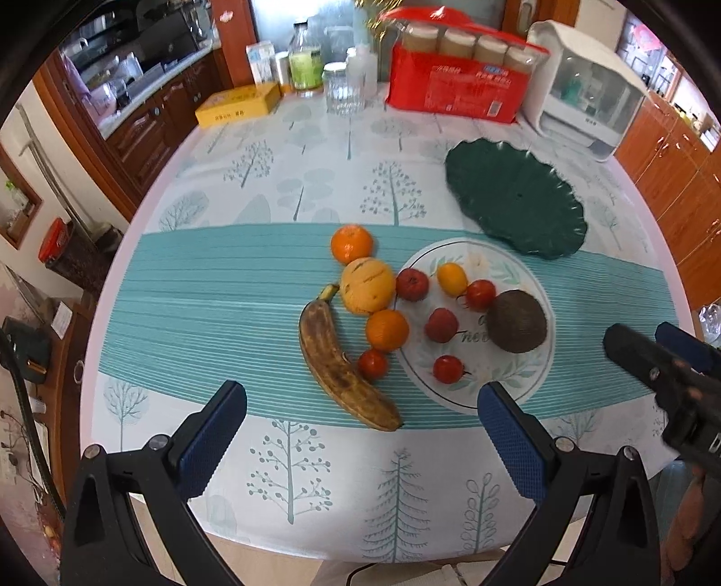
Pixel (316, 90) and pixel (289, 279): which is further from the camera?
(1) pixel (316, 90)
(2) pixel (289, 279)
(1)

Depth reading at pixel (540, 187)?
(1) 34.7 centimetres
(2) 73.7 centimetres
(1)

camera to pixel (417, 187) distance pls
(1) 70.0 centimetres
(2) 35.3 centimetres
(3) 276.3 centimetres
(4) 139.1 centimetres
(2)

